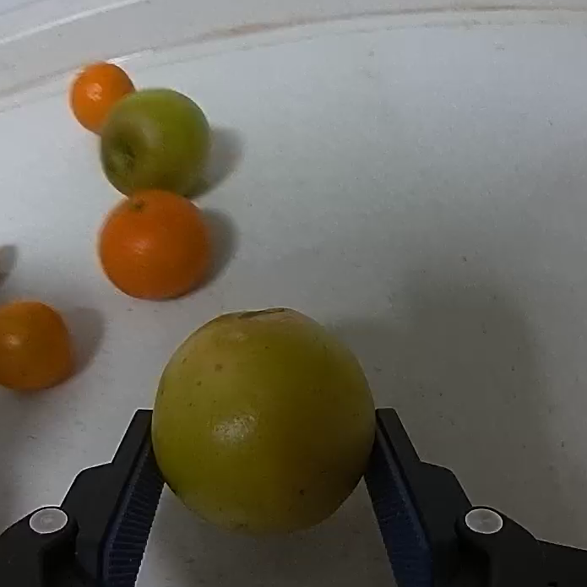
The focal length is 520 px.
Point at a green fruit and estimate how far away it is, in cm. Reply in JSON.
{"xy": [263, 407], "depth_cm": 8.6}
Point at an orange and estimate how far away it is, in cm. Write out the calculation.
Pixel: (155, 239)
Edges: (99, 244), (209, 244)
Span in the image = 209 − 99 = 110 px
Physical span ≈ 3.9 cm
Depth = focal length × physical span ÷ span in the image = 520 × 3.9 ÷ 110 = 18.4 cm
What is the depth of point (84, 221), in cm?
22.9
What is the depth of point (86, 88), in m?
0.26
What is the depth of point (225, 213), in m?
0.22
